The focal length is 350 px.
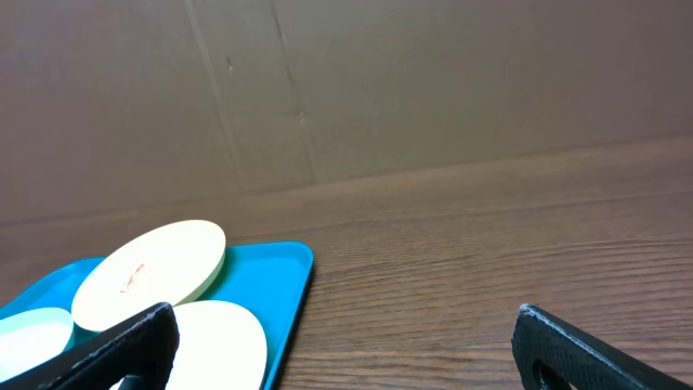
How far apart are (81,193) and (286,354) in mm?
689

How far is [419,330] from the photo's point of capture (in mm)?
307

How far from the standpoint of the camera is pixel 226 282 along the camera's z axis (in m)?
0.426

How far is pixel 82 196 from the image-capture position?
29.71 inches

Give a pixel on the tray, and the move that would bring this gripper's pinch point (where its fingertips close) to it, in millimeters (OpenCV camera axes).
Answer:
[284,274], offset (-70, 61, 320)

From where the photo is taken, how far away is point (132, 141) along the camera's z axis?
0.676m

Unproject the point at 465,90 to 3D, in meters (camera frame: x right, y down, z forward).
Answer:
(0.189, -0.160, 0.545)

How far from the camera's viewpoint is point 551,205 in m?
0.431

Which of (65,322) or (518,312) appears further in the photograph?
(65,322)

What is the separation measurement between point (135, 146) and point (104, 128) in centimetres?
6.7

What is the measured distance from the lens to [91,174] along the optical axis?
2.384 ft

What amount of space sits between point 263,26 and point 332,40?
0.112 metres

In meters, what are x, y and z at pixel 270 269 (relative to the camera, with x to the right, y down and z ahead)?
(-0.090, 0.092, 0.430)

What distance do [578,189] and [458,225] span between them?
0.168m

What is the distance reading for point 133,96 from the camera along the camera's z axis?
0.635 m

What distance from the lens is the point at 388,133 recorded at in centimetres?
59.5

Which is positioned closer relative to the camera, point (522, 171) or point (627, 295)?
point (627, 295)
